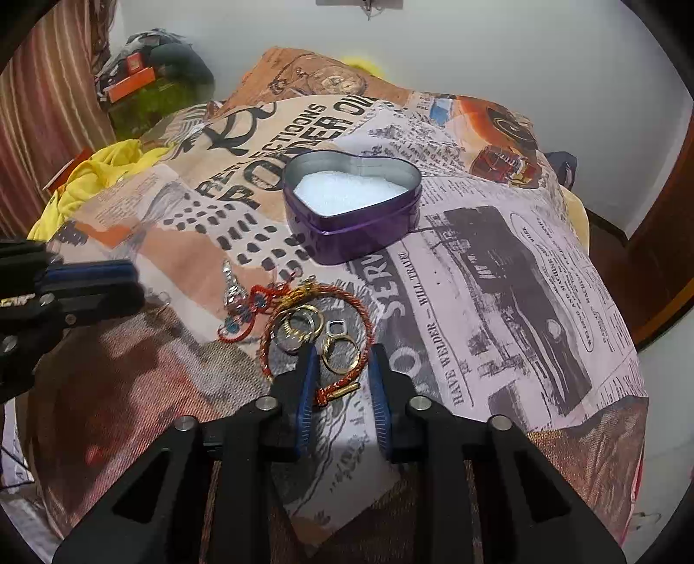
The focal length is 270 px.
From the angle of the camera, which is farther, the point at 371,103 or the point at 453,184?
the point at 371,103

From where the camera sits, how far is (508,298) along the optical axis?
0.465ft

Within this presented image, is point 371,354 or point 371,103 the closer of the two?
point 371,354

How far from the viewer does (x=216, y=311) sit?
5.42 inches

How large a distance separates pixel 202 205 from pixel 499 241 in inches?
9.23

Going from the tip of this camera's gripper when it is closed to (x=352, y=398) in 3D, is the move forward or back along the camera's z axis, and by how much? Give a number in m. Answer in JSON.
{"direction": "back", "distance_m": 0.019}

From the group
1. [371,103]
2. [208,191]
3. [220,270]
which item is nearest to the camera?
[220,270]

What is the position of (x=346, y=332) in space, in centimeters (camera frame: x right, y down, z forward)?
(0.4, 2.2, 13.2)

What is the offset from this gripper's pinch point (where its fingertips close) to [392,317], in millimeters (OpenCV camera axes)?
(27, -21, 6)

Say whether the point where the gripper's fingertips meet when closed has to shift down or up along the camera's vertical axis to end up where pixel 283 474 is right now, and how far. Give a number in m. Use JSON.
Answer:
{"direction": "down", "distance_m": 0.037}

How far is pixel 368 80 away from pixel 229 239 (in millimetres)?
551

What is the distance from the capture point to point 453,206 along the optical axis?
20.1 centimetres

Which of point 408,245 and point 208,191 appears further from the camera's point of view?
point 208,191

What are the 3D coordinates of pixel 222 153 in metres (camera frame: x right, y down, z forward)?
(-0.121, -0.139, 0.236)

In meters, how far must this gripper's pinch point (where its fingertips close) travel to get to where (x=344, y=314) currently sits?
0.024

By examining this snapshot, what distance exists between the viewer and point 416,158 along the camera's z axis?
259 mm

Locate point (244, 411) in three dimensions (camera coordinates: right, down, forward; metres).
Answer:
(-0.028, 0.037, 0.071)

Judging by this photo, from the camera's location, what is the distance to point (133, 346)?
0.357 ft

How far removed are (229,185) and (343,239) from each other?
131 mm

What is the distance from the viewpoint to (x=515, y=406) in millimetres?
97

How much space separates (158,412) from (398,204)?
0.174m

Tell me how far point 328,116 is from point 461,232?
22.7 cm

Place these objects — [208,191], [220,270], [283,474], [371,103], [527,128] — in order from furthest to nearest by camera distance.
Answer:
[527,128] → [371,103] → [208,191] → [220,270] → [283,474]

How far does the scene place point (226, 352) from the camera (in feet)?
0.408

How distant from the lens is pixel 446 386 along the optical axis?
11.0 cm

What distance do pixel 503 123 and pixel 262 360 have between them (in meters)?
0.696

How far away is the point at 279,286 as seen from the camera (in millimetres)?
150
